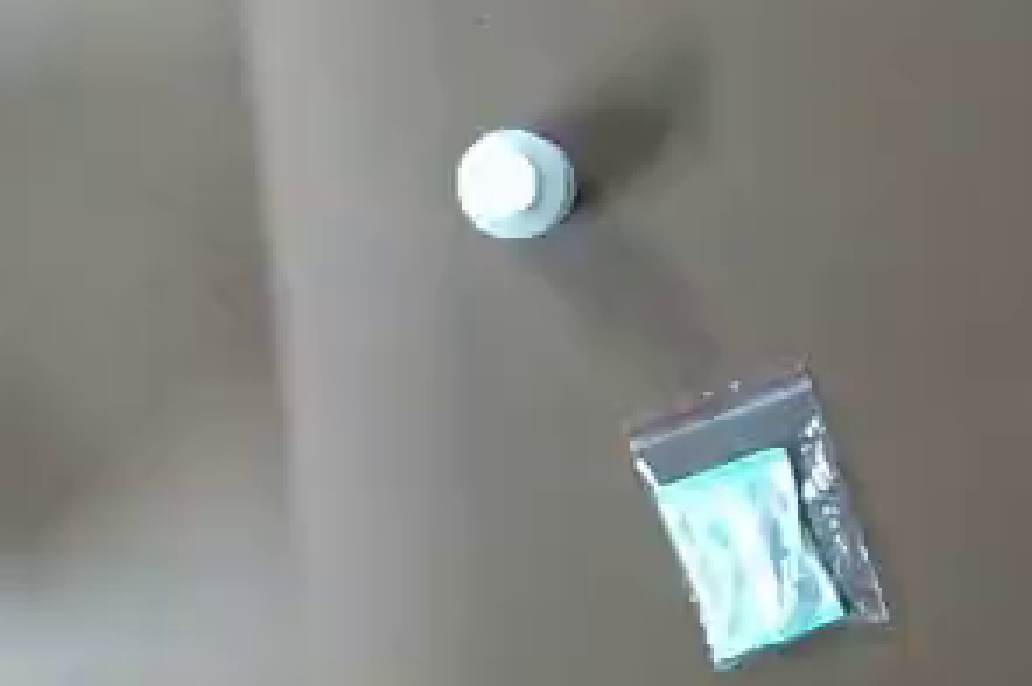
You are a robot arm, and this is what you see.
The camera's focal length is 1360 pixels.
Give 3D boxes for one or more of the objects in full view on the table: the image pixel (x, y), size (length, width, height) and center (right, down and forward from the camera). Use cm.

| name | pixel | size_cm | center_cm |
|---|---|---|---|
| white bottle | [512, 183] | [4.4, 4.4, 9.0] | [0.2, -6.7, 58.8] |

